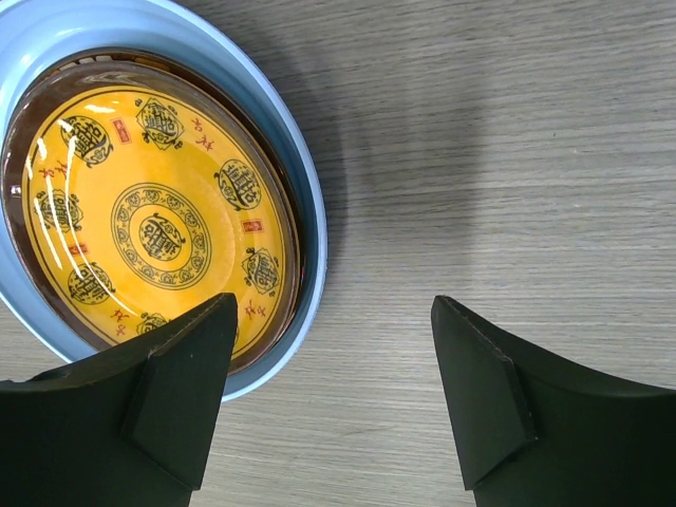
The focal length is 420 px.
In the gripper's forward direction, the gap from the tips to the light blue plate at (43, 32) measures 10 cm.
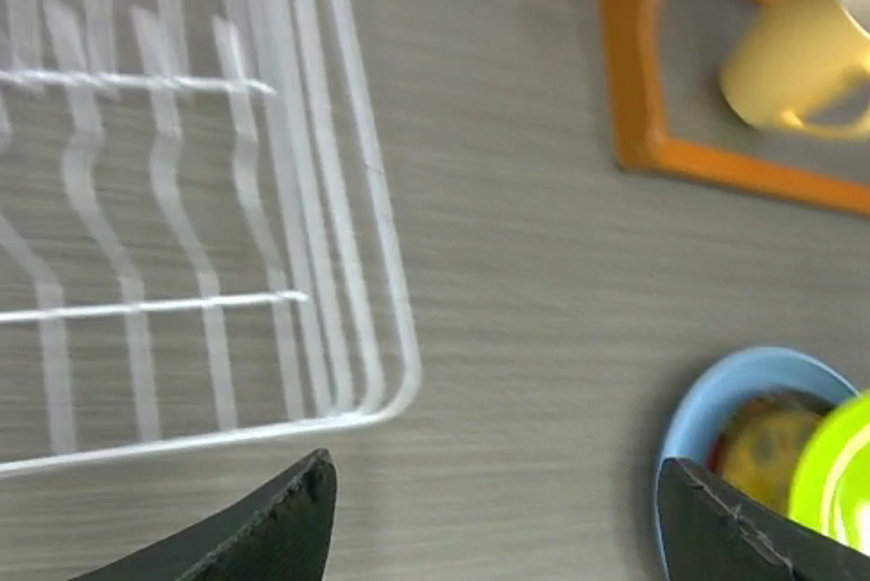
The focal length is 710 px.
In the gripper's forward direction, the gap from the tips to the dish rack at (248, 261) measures 19 cm.
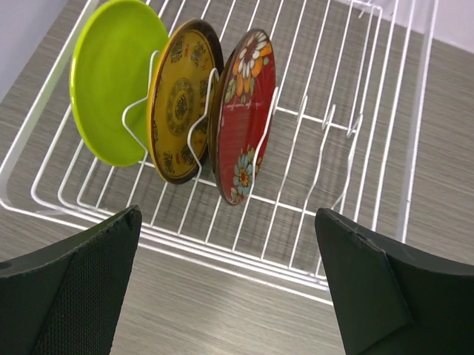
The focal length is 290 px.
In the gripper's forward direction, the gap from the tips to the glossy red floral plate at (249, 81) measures 15 cm.
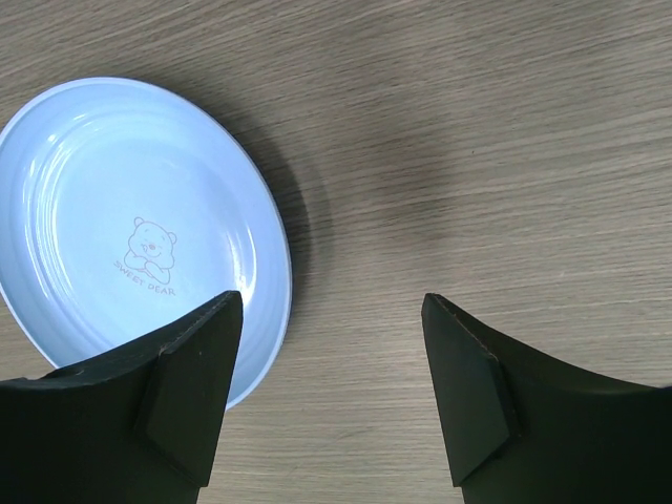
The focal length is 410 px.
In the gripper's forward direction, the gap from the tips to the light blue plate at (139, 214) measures 9 cm.
